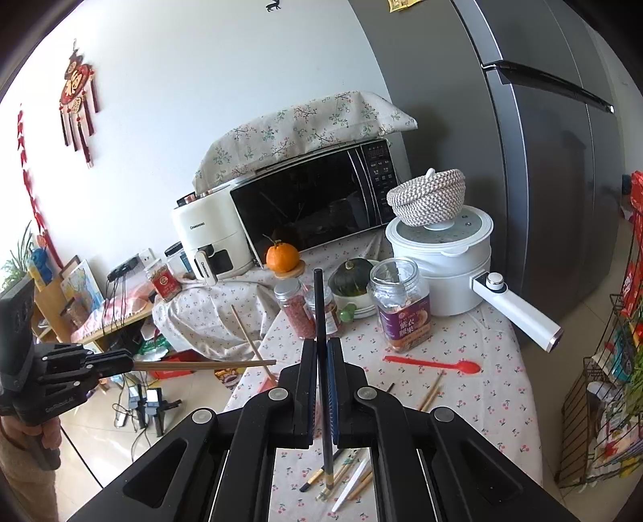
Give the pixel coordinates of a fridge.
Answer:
[543,181]

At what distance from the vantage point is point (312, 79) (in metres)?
0.710

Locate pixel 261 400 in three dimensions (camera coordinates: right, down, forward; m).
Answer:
(-0.021, 0.040, 0.076)

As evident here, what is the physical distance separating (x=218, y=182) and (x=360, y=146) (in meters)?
0.373

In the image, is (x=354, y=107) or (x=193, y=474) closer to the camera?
(x=193, y=474)

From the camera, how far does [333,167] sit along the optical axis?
1.953ft

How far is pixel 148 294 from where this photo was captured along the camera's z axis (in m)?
0.869

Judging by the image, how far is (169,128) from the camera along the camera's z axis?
720 millimetres

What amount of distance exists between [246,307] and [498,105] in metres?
0.880

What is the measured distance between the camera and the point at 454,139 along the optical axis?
0.520m

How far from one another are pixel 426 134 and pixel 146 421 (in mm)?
1616

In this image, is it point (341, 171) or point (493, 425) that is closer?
point (493, 425)

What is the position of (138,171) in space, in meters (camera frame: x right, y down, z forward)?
(-0.810, -0.487, 0.778)

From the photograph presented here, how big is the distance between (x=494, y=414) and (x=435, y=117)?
740 millimetres

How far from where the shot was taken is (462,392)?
0.340m

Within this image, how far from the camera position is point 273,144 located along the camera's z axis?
1.748ft

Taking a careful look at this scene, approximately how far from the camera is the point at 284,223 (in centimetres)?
66.1

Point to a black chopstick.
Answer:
[318, 305]

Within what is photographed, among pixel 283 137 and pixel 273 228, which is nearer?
pixel 283 137
